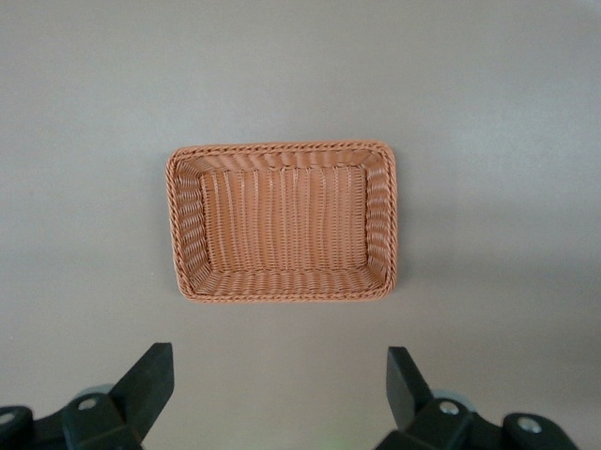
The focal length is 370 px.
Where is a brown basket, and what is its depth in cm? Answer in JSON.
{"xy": [288, 220], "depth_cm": 61.2}
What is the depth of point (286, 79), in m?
0.580
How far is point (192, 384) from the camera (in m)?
0.669
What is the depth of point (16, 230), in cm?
63.1
